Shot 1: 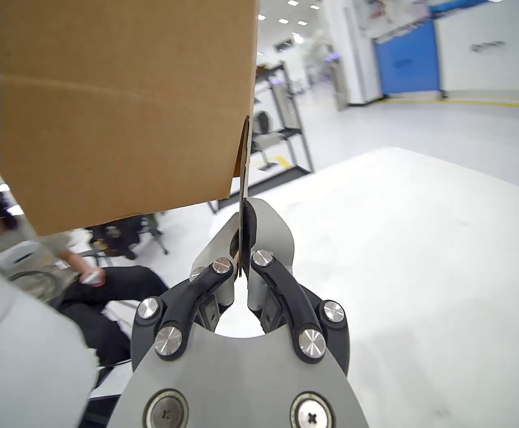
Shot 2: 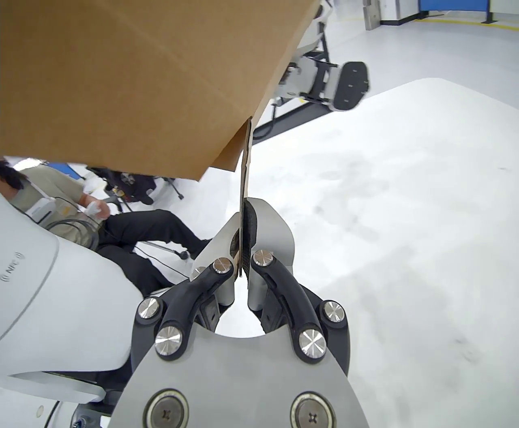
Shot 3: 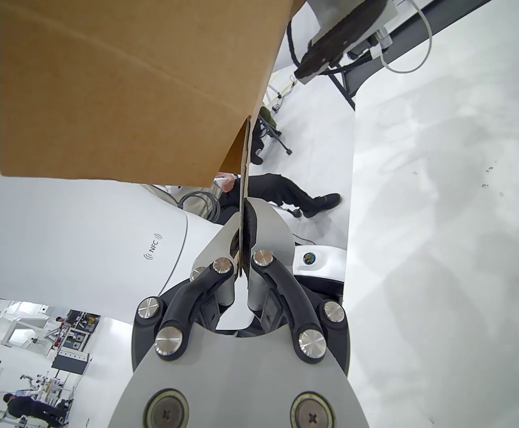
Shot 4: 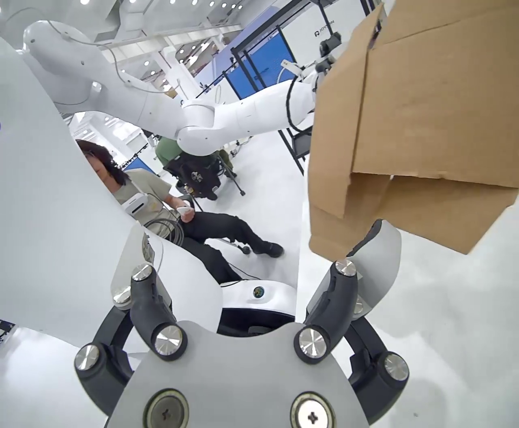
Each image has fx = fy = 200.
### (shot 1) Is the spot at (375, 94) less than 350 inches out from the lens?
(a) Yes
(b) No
(a)

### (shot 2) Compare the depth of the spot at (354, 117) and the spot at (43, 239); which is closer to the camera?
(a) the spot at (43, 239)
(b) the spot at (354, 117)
(a)

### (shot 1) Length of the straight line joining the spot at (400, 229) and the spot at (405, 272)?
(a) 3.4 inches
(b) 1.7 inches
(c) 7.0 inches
(a)

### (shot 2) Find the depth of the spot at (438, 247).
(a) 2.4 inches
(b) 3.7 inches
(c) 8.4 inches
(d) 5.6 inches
(c)

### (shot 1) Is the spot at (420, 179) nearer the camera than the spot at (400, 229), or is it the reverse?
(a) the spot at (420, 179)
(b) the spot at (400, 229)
(b)

